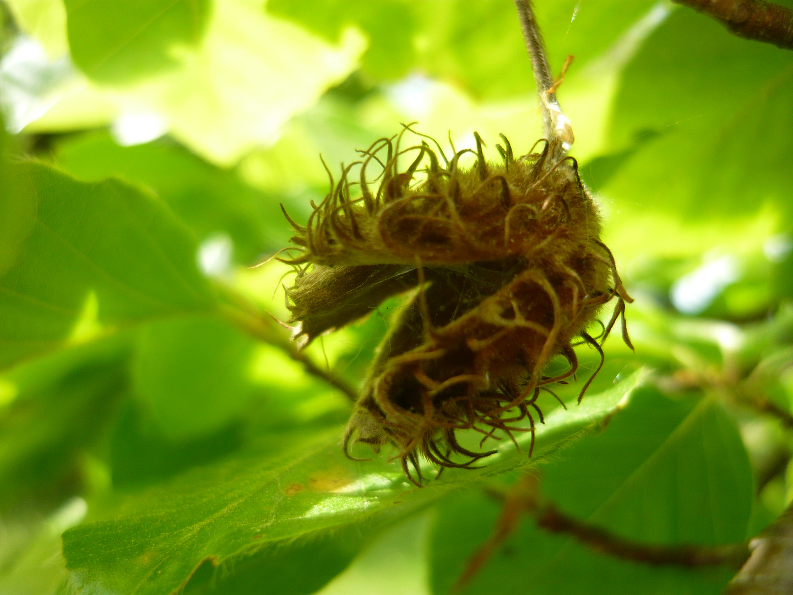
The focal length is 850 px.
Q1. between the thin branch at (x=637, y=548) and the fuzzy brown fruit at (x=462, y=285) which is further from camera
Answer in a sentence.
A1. The thin branch lies farther out.

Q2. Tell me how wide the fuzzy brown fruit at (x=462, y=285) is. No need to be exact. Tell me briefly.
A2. Somewhere near 0.02 m.

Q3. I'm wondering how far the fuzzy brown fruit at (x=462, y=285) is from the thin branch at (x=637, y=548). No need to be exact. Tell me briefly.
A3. Around 0.04 m.

